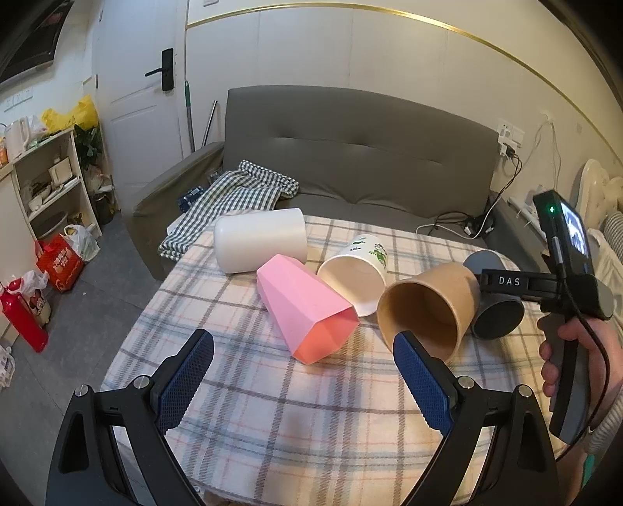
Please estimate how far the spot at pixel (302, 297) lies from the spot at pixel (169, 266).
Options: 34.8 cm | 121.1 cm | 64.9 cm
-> 64.9 cm
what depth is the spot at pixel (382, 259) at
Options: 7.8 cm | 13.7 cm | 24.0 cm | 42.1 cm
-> 24.0 cm
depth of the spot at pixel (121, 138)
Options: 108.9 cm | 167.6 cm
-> 108.9 cm
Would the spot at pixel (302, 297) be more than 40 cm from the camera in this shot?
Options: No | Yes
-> No
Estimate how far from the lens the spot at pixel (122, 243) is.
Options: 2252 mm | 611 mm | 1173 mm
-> 1173 mm
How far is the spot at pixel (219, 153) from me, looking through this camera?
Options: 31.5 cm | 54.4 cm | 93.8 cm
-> 93.8 cm
